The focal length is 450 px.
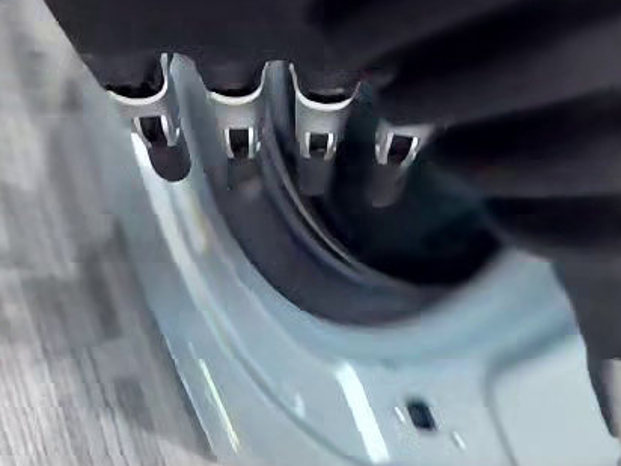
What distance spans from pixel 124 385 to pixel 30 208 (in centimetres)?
24.1

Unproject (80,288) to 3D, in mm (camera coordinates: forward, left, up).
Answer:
(574, 280, -69)

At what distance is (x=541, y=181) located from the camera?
6.2cm

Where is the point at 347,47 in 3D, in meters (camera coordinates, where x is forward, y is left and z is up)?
(0.066, -0.005, 0.026)

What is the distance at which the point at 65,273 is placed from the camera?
572mm

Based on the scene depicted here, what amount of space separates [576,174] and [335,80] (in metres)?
0.072

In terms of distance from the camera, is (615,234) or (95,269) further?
(95,269)

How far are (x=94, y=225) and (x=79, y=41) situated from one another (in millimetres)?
561

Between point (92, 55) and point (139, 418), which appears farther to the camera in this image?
point (139, 418)

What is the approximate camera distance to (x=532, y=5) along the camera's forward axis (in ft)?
0.163

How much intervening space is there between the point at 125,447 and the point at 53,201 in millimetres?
311

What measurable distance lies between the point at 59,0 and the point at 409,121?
0.200 ft

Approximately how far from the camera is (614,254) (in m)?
0.061

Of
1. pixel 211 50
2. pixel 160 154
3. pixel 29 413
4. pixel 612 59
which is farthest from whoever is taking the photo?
pixel 29 413

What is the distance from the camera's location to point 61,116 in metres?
0.617

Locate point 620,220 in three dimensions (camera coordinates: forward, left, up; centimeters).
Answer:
(6.0, -4.2, 0.2)

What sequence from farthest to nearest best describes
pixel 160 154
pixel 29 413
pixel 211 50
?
pixel 29 413
pixel 160 154
pixel 211 50

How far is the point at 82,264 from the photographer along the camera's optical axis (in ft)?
1.910

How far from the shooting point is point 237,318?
0.316m

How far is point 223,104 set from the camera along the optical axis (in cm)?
14.5

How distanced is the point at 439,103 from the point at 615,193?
27mm

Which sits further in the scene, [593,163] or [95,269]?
[95,269]

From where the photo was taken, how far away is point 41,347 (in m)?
0.541
